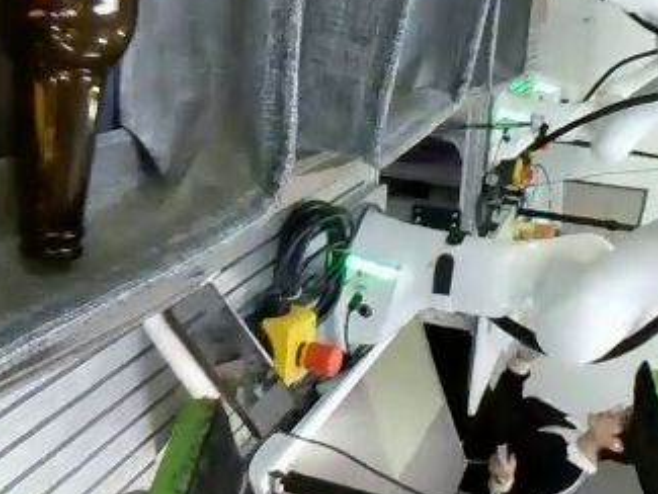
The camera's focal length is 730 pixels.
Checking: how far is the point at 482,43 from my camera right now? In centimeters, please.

The point at 482,43 sits about 70.9cm away.

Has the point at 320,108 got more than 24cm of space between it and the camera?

yes

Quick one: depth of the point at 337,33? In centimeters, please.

Approximately 39.5cm.

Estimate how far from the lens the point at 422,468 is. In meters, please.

It's 1.180m away.

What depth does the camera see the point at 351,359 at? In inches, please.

Roughly 42.8in from the viewpoint.

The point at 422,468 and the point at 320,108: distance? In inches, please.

It comes to 35.3in.

